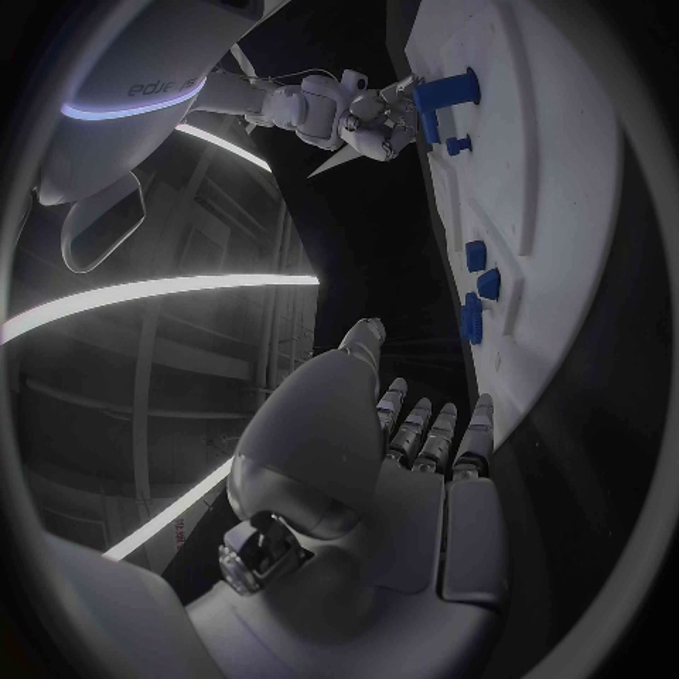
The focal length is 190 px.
- the surface at column 197, row 426 depth (metres): 1.97
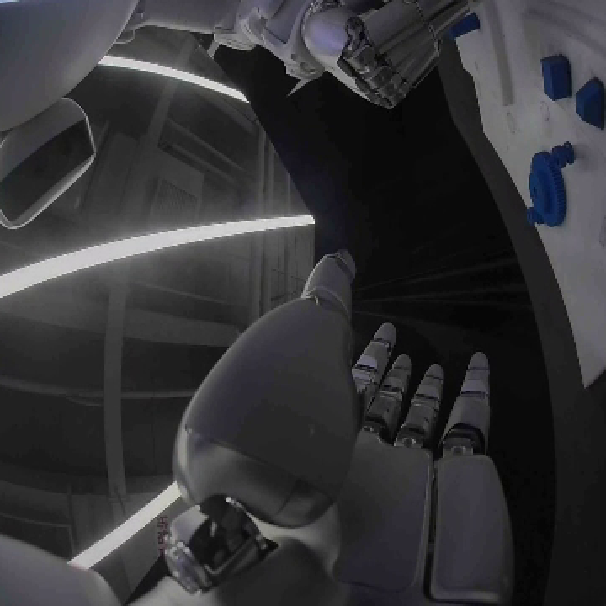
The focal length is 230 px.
- the surface at column 140, row 184 depth (metres): 1.91
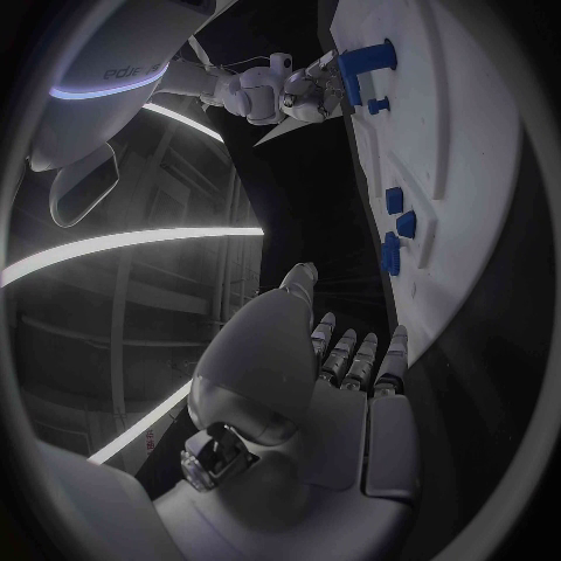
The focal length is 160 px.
- the surface at column 174, row 299 depth (metres): 1.74
